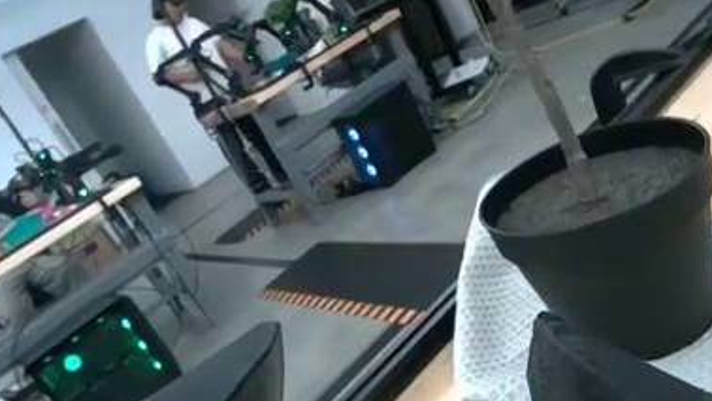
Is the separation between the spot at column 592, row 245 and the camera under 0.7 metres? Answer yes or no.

Yes.

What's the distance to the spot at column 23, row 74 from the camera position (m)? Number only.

4.61

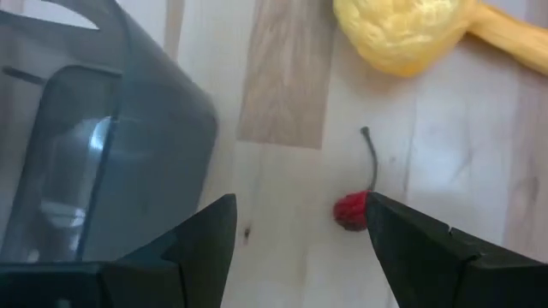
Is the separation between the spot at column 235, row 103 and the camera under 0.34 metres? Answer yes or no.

Yes.

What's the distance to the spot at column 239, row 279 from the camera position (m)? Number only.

0.15

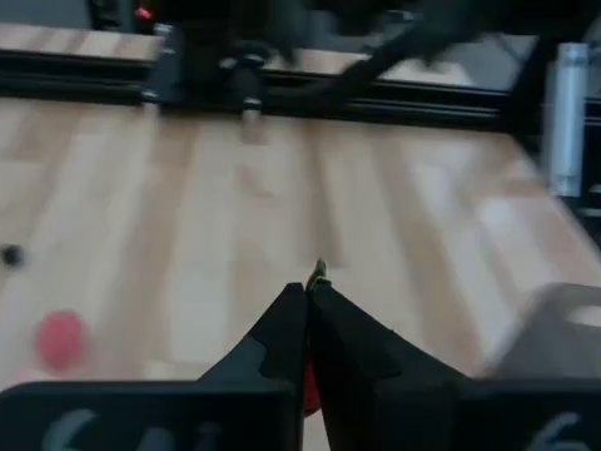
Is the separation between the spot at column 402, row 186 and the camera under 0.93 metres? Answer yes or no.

Yes.

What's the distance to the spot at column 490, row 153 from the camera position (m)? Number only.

0.47

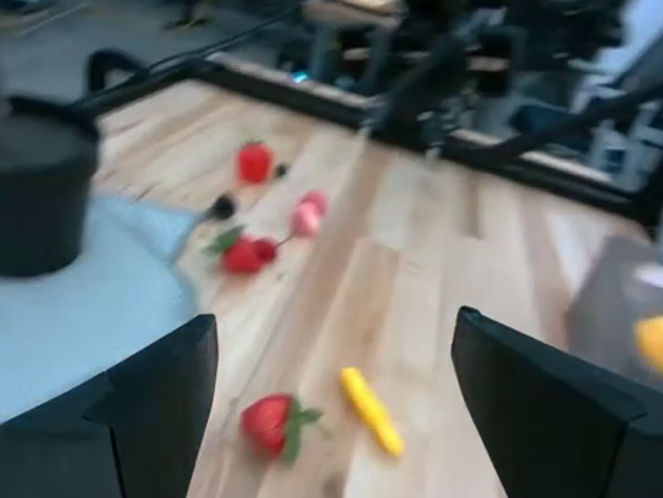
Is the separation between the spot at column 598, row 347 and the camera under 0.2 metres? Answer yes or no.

No.

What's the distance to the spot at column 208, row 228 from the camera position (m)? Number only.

0.42

